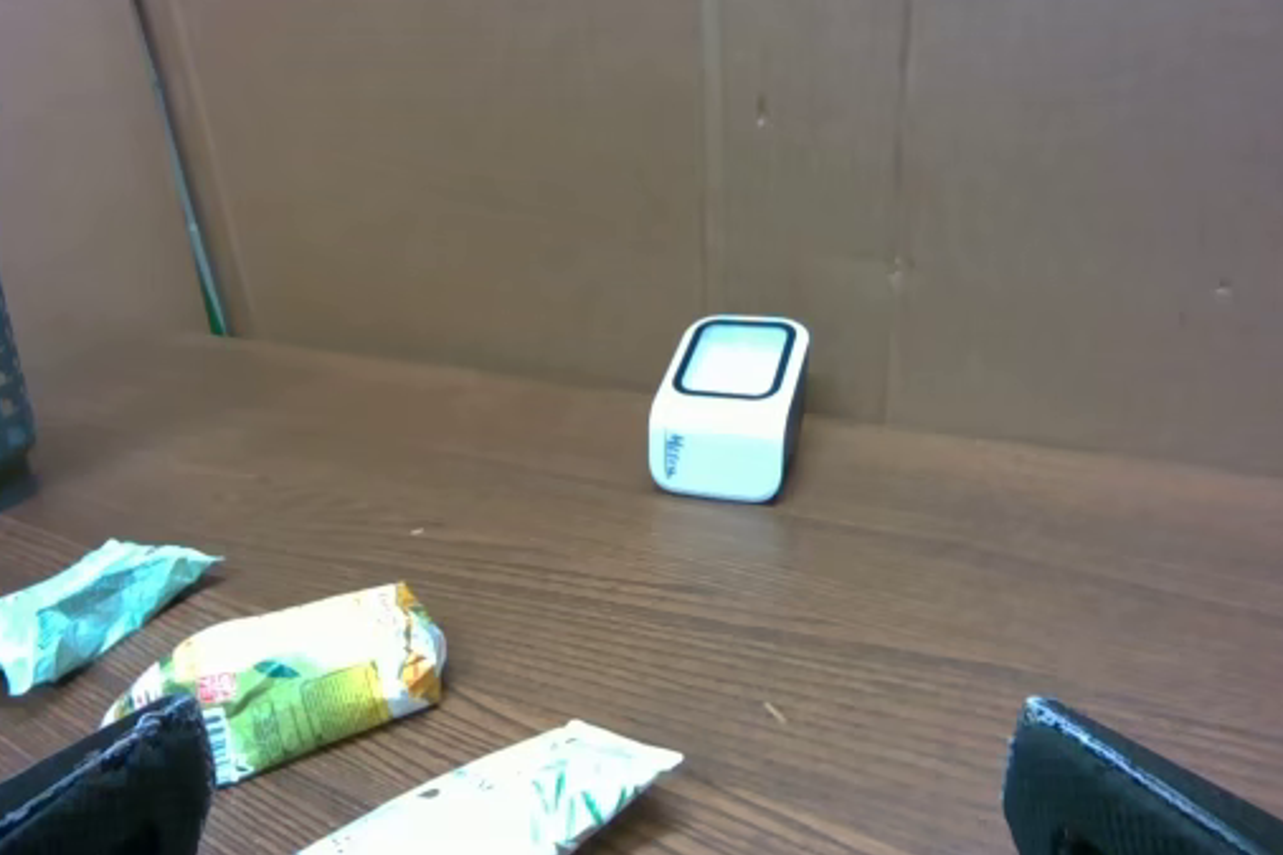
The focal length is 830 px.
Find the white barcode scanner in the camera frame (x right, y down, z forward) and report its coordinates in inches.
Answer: (3.1, -0.8, 20.6)
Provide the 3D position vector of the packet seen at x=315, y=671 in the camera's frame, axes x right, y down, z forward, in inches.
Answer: (-4.8, 3.8, 13.7)
